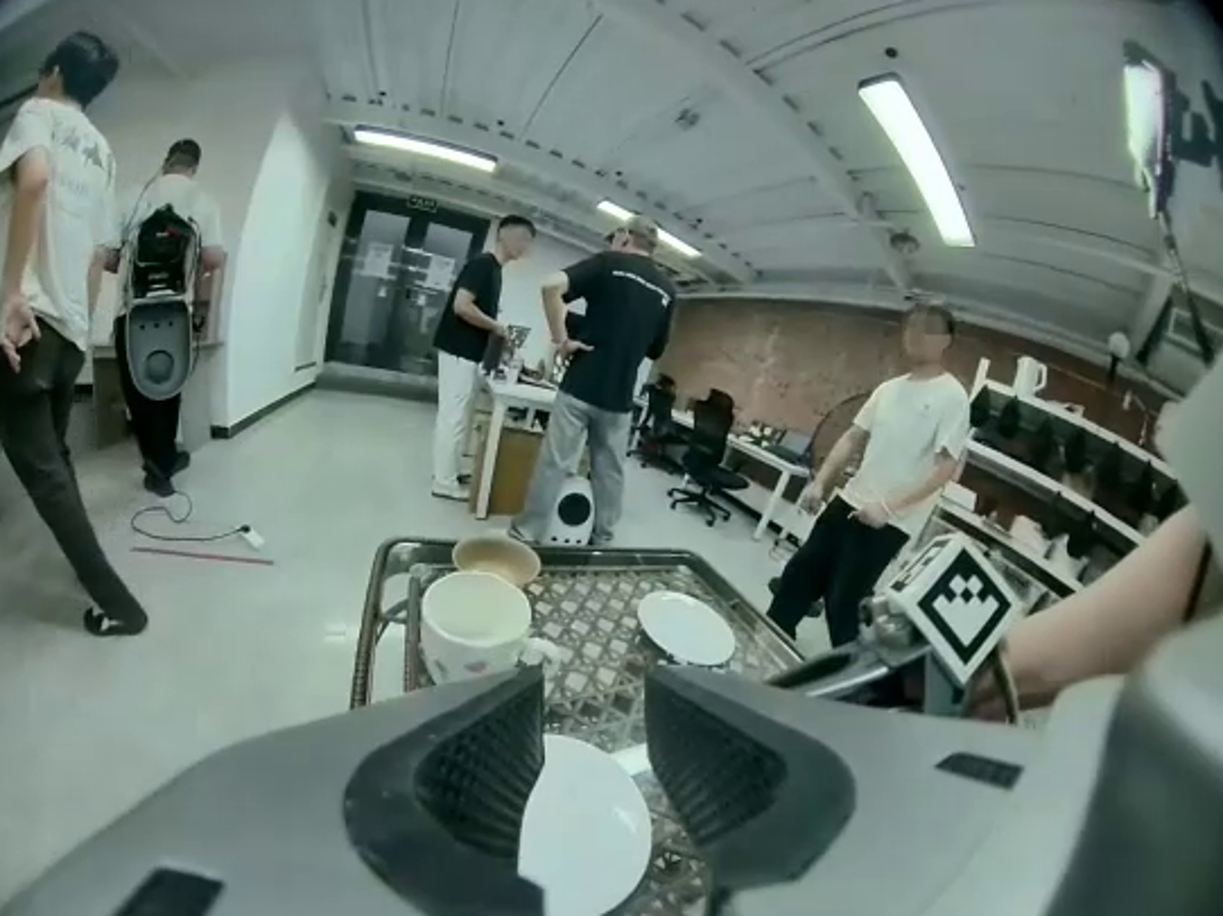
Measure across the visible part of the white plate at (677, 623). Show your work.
Actual size ≈ 15.5 cm
Edges: (641, 606), (734, 653)
Apparent size = √((734 − 641)² + (653 − 606)²) = 104 px
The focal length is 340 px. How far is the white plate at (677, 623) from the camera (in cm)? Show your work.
Depth = focal length × actual size / apparent size = 340 × 15.5 / 104 = 50.7 cm
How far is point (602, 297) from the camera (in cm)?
130.9
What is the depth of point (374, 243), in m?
3.528
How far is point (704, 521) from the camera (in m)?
3.103
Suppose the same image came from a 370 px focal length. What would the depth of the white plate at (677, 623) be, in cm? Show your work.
Depth = focal length × actual size / apparent size = 370 × 15.5 / 104 = 55.1 cm
